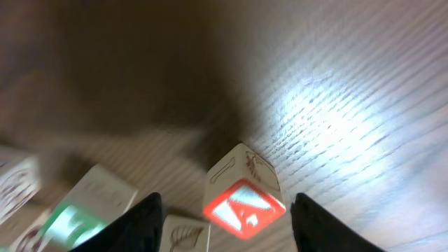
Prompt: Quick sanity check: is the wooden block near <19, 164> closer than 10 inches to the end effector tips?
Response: yes

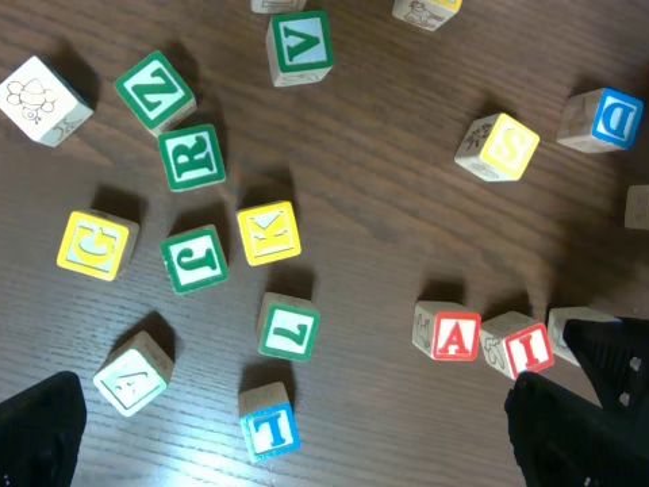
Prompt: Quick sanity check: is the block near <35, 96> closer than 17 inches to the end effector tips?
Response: yes

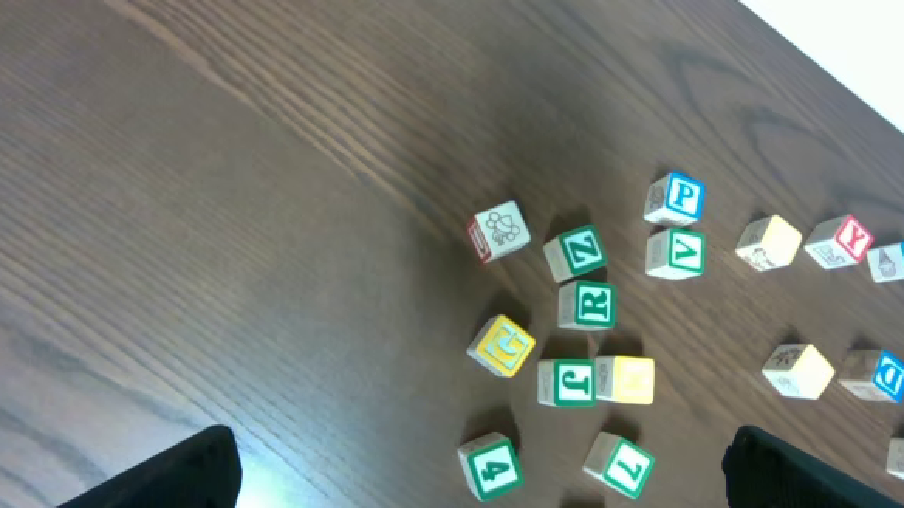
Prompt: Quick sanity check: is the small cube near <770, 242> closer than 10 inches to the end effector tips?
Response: no

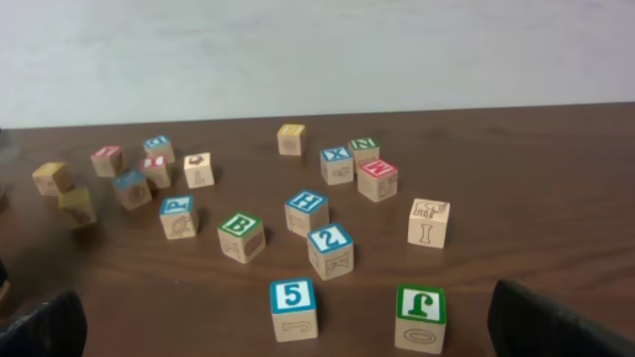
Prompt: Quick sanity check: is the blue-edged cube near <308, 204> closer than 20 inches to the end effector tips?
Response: yes

